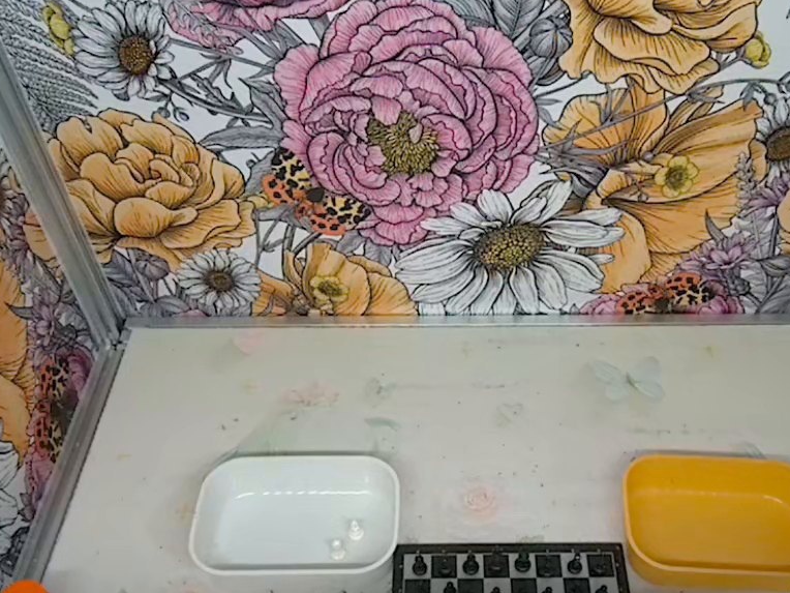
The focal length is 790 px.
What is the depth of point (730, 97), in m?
1.008
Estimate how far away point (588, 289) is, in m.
1.259
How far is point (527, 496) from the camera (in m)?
1.038
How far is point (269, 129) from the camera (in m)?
1.038
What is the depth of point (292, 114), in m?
1.020
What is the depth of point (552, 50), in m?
0.966
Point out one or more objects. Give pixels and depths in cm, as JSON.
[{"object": "white plastic bin", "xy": [254, 513], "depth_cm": 102.1}, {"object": "yellow plastic bin", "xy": [761, 523], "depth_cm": 99.6}]
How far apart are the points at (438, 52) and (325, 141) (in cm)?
19.5
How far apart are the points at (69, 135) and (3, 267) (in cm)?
19.6
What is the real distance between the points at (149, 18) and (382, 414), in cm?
57.8
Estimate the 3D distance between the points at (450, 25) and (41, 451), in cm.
78.4
